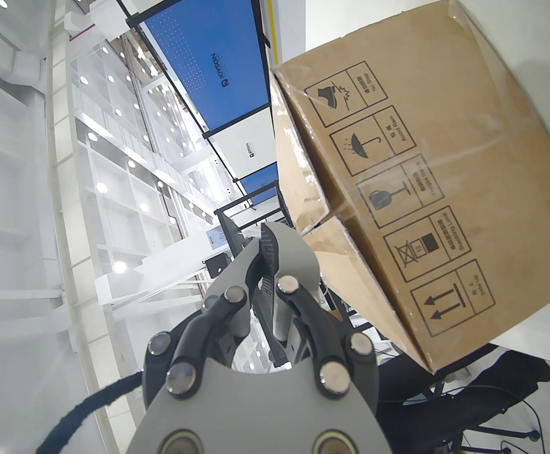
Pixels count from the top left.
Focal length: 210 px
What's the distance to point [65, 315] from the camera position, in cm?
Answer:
It's roughly 266.4 cm from the lens.
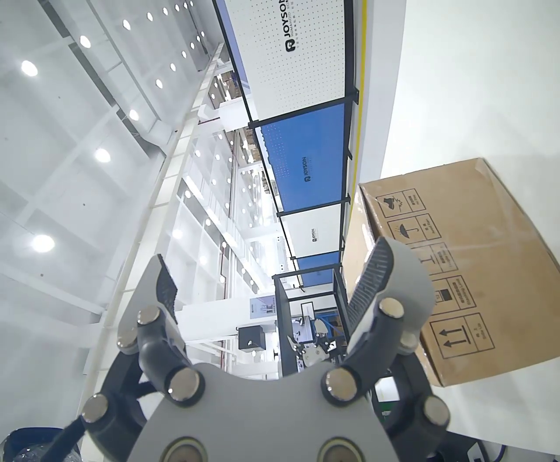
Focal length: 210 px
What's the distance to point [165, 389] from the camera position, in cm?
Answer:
It's roughly 5.9 cm from the lens.
